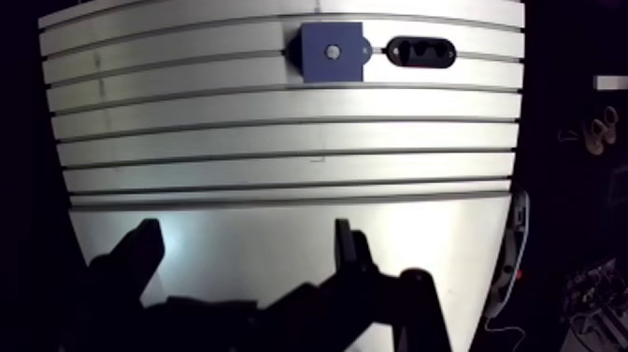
> Taking 300 centimeters as the threshold, is pixel (581, 124) beyond it from the camera?
No
> distance camera pixel (173, 257)
Tell me briefly.
Around 59 centimeters.
> what is distance of pixel (51, 130) to the camera
Tell me briefly.
Estimated at 54 centimeters.
> Give me the range from the camera to pixel (411, 243). Tell me briefly.
It's about 58 centimeters away.
> What is the distance between the camera and pixel (533, 242)? Tell me briefly.
173 centimeters from the camera.
